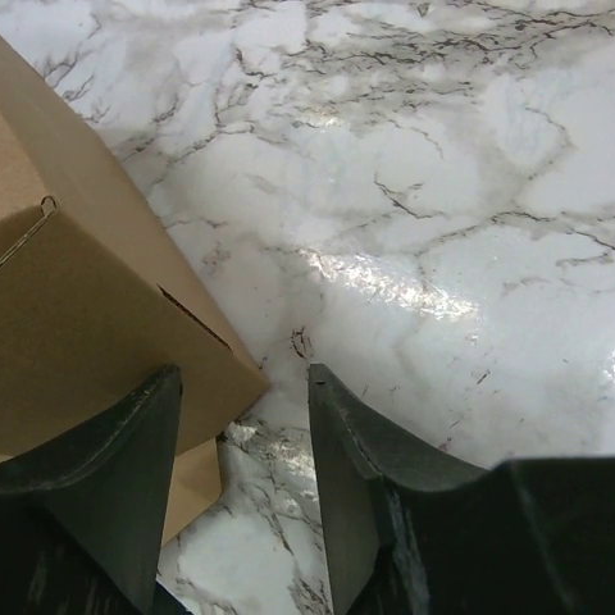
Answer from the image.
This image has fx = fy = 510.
> The gripper needs to line up with the box at (x=16, y=223); what side-to-side move does that take, in meters?
Left: 0.040 meters
